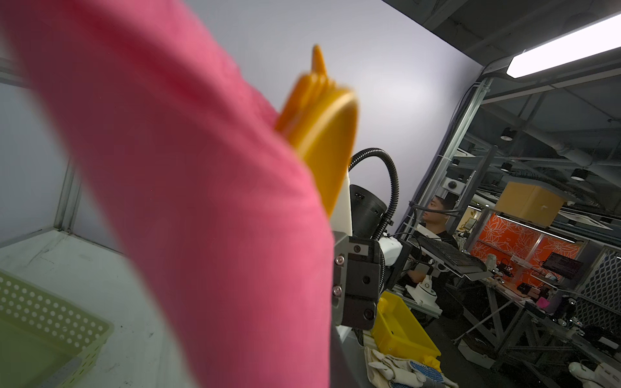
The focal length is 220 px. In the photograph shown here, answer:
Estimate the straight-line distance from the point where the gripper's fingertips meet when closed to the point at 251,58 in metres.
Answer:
0.67

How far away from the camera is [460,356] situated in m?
2.45

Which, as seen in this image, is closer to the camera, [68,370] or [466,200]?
[68,370]

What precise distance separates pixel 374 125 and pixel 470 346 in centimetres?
314.7

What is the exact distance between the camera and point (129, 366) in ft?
1.36

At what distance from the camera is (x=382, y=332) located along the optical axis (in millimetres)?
767

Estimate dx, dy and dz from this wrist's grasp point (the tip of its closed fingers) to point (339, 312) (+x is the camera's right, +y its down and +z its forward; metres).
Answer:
(0.027, 0.035, 0.072)

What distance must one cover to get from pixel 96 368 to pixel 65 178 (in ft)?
1.72

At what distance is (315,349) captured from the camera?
0.07 metres

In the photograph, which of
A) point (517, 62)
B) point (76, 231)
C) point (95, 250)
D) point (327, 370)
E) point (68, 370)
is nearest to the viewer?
point (327, 370)

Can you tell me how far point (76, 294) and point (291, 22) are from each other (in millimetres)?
818

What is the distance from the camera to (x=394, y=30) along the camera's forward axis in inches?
24.73

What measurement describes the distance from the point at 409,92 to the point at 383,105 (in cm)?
8.9

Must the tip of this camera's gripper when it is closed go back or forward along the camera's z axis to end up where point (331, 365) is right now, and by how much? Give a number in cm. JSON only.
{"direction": "back", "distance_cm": 3.2}

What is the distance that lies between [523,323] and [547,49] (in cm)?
323.6

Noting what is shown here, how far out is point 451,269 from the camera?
62.8cm

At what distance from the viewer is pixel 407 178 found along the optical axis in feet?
2.37

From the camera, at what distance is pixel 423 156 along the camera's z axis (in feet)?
2.33

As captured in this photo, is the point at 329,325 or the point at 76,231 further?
the point at 76,231

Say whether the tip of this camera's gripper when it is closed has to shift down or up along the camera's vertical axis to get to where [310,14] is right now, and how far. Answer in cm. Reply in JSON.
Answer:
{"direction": "up", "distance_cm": 50.9}

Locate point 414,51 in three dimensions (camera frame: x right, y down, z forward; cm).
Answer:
(32.6, -38.6, 64.3)

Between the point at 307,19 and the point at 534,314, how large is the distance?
3293mm

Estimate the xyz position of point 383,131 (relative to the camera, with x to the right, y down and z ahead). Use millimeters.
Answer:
(247, -176, 683)

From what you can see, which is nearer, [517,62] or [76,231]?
[517,62]

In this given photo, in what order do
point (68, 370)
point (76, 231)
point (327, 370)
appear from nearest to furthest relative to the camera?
point (327, 370) → point (68, 370) → point (76, 231)

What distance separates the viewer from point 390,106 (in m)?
0.67

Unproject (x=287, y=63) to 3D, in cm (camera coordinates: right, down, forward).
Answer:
(-4.9, -34.2, 62.4)
